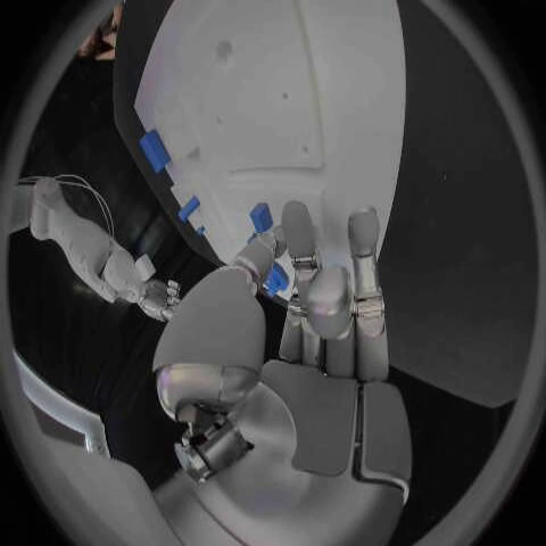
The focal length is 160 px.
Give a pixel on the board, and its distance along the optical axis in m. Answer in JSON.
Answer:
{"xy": [284, 102], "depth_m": 0.076}

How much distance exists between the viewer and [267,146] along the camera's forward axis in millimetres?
105

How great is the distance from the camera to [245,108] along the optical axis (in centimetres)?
9.0

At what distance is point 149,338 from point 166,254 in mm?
608

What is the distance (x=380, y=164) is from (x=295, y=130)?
0.190 feet

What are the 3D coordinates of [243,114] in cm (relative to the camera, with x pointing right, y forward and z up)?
(-2.5, 9.4, 9.8)

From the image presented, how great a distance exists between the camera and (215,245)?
365 mm

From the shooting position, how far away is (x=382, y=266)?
12.7 centimetres

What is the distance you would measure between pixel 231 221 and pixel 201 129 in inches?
4.67

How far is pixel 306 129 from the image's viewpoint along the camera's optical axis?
3.21 inches

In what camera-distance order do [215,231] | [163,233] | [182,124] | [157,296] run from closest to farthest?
[182,124] → [215,231] → [157,296] → [163,233]

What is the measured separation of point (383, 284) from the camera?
140 mm

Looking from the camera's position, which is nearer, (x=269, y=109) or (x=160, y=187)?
(x=269, y=109)

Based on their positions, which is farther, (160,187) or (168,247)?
(168,247)

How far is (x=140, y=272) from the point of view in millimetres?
300

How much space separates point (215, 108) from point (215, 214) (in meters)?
0.142

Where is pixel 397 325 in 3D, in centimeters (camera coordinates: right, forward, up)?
(16.1, 16.2, -5.8)

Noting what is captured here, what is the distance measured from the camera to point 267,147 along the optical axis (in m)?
0.105
